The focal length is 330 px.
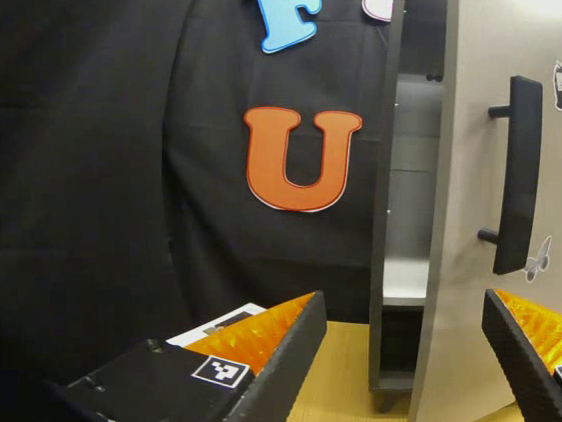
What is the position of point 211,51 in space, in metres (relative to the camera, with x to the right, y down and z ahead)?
(-0.241, -0.480, 0.804)

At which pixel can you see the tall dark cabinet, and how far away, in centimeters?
(393,88), 29.6 centimeters

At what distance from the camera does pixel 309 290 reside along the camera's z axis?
84.6cm

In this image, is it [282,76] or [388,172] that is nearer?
[388,172]

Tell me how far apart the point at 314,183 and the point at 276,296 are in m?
0.377

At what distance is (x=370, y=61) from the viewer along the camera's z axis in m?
0.711

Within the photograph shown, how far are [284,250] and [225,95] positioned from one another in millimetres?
484

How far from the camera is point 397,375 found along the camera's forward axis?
0.431 metres

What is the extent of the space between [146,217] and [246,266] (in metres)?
0.310

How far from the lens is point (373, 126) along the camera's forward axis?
728mm

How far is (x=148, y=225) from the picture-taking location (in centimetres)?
83.1

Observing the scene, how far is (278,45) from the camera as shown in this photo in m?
0.769

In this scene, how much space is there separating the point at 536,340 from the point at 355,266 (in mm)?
729

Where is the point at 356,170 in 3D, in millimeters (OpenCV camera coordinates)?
(183, -111, 753)

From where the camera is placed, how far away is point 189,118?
84.5cm

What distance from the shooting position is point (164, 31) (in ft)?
2.336

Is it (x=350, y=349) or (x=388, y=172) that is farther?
(x=350, y=349)

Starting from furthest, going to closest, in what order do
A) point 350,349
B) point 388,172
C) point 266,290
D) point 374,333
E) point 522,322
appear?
point 266,290 > point 350,349 > point 374,333 > point 388,172 > point 522,322
